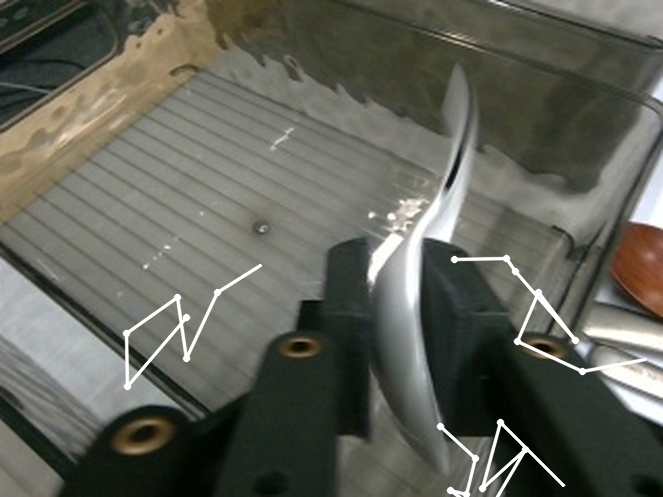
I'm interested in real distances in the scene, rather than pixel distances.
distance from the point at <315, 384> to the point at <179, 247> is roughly 17.0 centimetres
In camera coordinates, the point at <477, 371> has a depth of 7.2 centimetres.
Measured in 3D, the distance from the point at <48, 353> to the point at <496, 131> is 21.0 centimetres.
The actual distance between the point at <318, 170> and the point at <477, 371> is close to 17.6 centimetres.
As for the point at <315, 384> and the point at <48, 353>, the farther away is the point at <48, 353>.
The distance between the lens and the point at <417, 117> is 20.9 centimetres.
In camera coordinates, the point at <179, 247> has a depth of 21.5 centimetres.
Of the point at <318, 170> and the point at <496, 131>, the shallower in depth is the point at <496, 131>.
